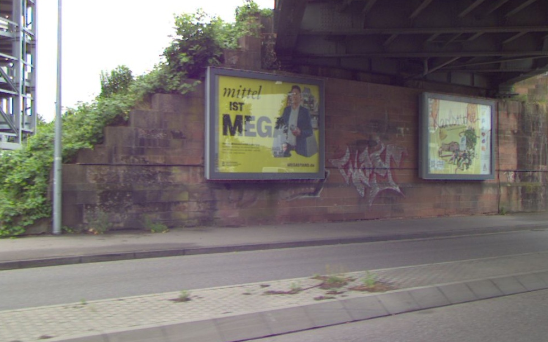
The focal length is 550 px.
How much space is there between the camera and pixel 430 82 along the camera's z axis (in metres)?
22.2

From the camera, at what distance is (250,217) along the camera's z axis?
49.6 feet

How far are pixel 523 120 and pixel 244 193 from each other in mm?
13767

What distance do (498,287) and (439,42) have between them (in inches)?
457

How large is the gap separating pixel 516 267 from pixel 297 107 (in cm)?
882

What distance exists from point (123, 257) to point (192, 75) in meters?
6.25

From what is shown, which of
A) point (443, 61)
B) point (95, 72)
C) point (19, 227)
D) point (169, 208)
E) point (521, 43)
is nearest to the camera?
point (19, 227)

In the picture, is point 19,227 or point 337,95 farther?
point 337,95

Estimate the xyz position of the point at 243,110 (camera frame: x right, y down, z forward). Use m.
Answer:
(-0.84, -1.55, 14.71)

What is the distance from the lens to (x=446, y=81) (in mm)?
22304

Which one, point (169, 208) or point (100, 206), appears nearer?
point (100, 206)

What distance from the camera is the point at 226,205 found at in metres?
14.6

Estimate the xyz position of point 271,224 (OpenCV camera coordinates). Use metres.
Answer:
(-0.09, 1.40, 14.89)

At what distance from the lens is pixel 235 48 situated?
15175mm

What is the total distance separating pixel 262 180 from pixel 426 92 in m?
7.11

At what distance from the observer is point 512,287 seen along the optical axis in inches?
287

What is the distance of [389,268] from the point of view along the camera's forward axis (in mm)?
8942

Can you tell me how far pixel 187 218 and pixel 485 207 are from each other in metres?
12.6

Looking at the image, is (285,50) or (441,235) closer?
(441,235)

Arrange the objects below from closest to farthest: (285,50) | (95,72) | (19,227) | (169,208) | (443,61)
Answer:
1. (19,227)
2. (169,208)
3. (95,72)
4. (285,50)
5. (443,61)

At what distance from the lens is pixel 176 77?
13.8 metres

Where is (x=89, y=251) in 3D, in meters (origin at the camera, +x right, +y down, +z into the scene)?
(-3.29, 1.39, 9.55)

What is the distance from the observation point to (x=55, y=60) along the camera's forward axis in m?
11.6
